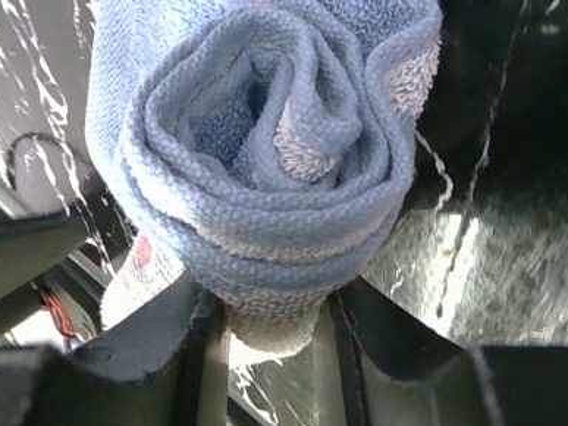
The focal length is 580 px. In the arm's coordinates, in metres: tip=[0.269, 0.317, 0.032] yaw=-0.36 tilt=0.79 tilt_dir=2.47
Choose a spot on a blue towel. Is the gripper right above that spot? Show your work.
Blue towel: pixel (267, 38)
Going straight down, the gripper lands at: (330, 202)
Error right in the image ≈ 0.006 m (measured in the arm's xy plane; from this camera angle, the point appears left of the landing spot)
Error up in the image ≈ 0.061 m
Image right, in the arm's axes = (cos(yaw), sin(yaw)) = (cos(-0.36), sin(-0.36)) = (0.936, -0.352)
Image up, in the arm's axes = (-sin(yaw), cos(yaw)) = (0.352, 0.936)
Move = error right * image right + error up * image up = 0.006 * (0.936, -0.352) + 0.061 * (0.352, 0.936) = (0.027, 0.055) m
Goal = tip + move = (0.269, 0.317) + (0.027, 0.055) = (0.296, 0.372) m
Distance to move = sqrt(0.027^2 + 0.055^2) = 0.061 m
Lined up (within 0.02 m)? 0.061 >= 0.02, so no
